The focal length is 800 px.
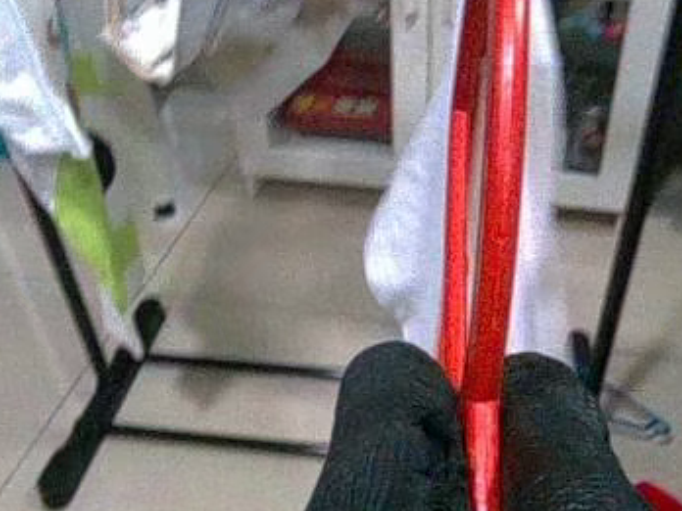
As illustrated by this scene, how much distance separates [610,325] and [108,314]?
1.777 ft

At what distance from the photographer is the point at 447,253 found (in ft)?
0.365

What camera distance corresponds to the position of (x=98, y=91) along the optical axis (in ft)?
2.476

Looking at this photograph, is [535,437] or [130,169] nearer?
[535,437]

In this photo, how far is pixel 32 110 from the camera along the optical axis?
0.633 meters

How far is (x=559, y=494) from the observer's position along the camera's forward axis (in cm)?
6.7

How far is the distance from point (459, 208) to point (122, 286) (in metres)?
0.767

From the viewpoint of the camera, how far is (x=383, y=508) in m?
0.063

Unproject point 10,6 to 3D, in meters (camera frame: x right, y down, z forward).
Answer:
(-0.241, -0.182, 0.611)

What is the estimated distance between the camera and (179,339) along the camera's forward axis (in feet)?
3.915

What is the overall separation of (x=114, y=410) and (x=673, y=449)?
0.735m

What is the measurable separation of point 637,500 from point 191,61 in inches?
23.95

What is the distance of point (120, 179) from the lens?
795 millimetres

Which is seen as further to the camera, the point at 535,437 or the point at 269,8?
the point at 269,8

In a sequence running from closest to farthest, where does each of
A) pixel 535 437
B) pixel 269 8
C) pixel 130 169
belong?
pixel 535 437 → pixel 269 8 → pixel 130 169

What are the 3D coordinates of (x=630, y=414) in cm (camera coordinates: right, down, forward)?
(38.4, 21.0, 101.6)

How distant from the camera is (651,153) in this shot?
740 millimetres

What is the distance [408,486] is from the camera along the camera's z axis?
0.214 ft

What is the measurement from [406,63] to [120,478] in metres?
0.741

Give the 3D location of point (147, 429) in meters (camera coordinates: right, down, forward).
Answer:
(-0.248, 0.226, 1.029)

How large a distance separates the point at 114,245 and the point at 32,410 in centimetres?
41.6

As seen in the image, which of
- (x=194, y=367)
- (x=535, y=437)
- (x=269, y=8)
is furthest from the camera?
(x=194, y=367)
